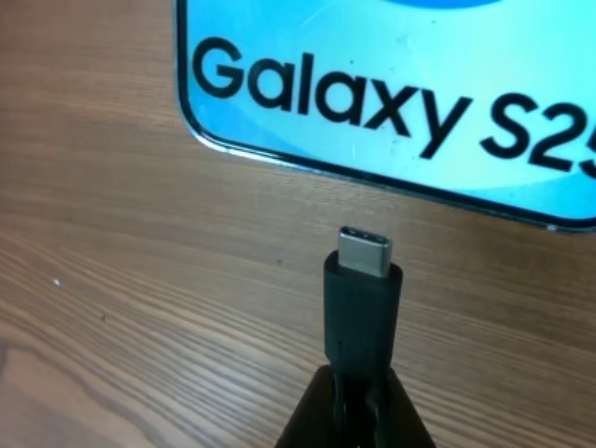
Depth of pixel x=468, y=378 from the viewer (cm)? 26.3 cm
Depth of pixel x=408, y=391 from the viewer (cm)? 28.3 cm
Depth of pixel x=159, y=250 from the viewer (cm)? 38.7 cm
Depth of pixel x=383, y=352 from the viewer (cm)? 8.1 cm
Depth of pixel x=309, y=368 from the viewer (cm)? 31.9 cm
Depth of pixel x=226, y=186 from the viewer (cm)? 34.9 cm
